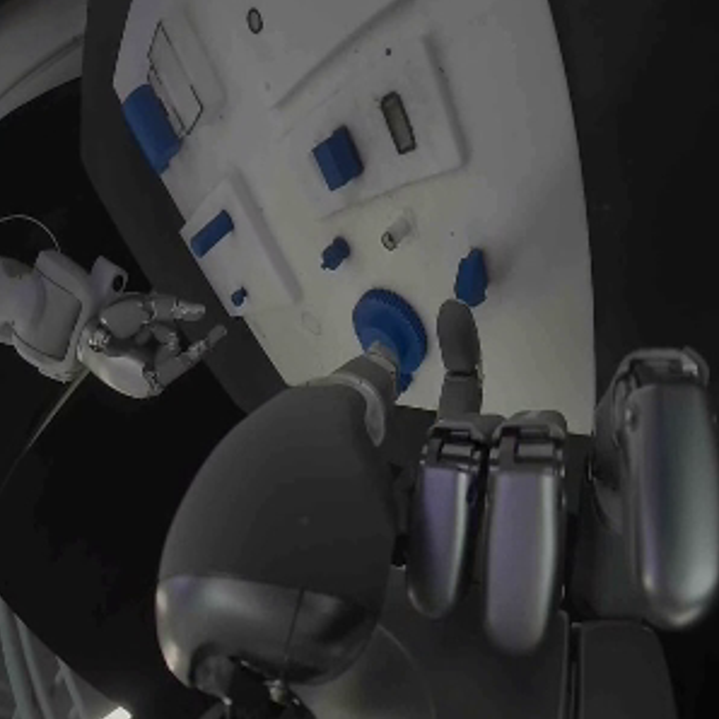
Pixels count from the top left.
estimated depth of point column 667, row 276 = 111 mm
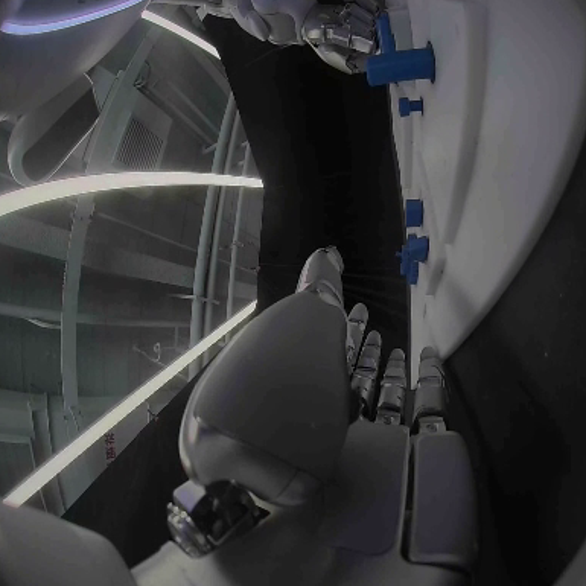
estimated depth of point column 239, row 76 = 1085 mm
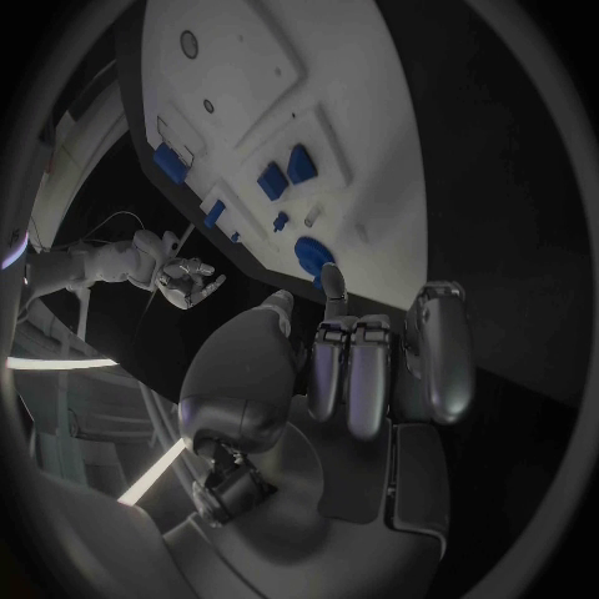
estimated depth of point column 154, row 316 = 931 mm
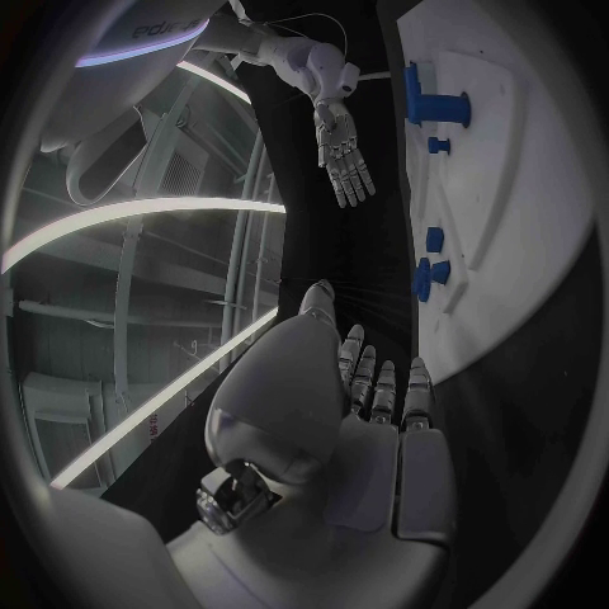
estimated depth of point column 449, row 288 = 111 mm
